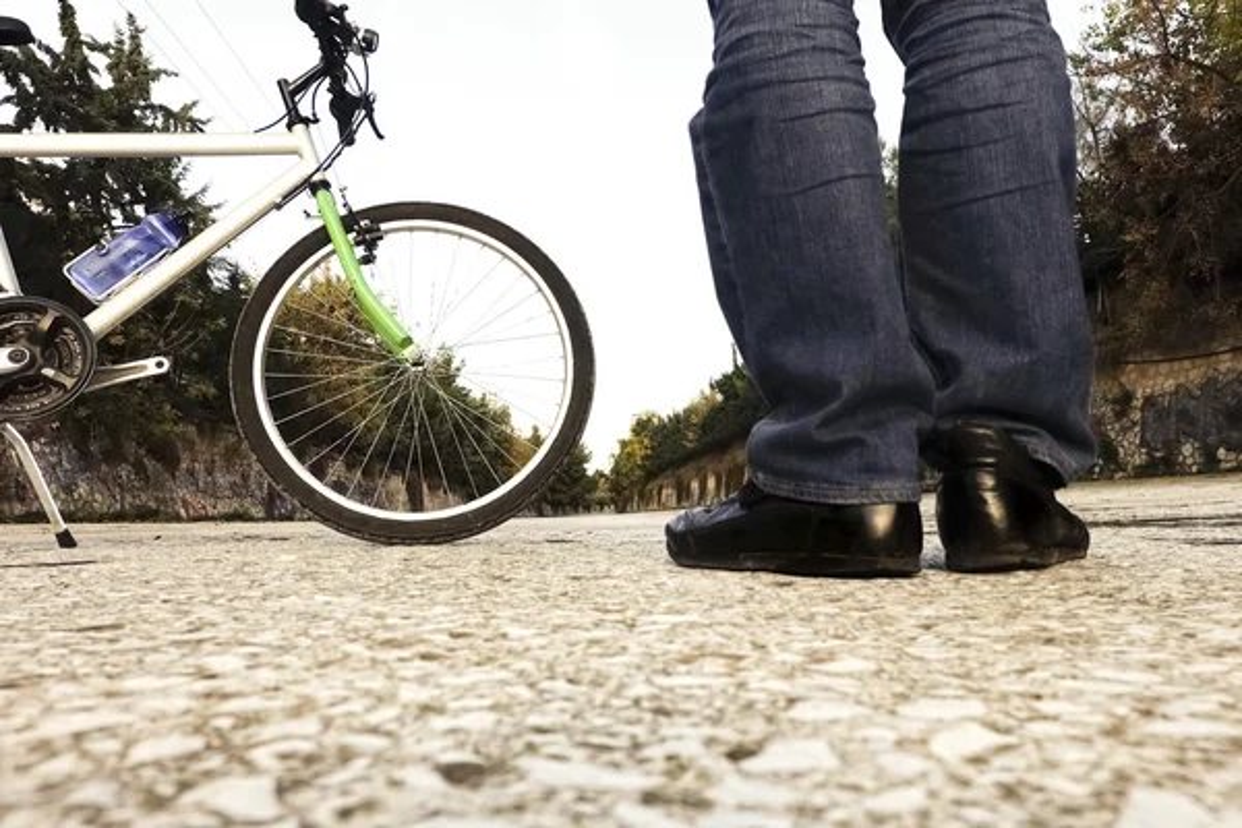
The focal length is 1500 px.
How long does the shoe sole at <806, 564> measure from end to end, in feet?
1.0 ft

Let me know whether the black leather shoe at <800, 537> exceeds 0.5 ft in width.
no

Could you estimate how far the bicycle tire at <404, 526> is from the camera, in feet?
8.0 ft

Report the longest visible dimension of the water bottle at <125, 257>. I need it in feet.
0.7 ft

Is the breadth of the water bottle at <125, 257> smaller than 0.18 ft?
no

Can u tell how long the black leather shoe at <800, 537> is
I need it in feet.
1.0 ft

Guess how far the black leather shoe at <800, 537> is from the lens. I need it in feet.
5.7 ft

